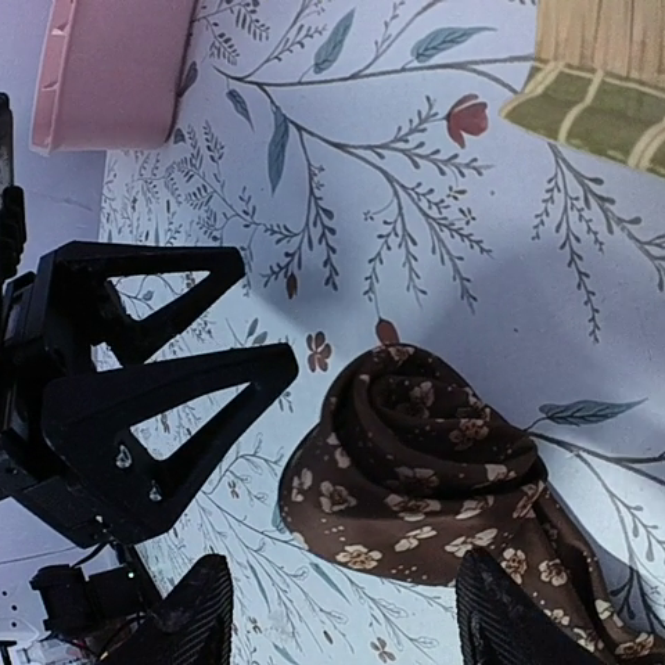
- by how far is the fabric located at (410, 477) above or below the gripper axis in the wrist cam image
- 19 mm up
- In which direction and by how much should the end effector translate sideways to align with the pink tray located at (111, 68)?
- 140 mm left
- To center the gripper's aim on the pink tray, which vertical direction in the camera picture?
- Up
- What's the along-axis gap between the gripper tips and the pink tray?
- About 222 mm
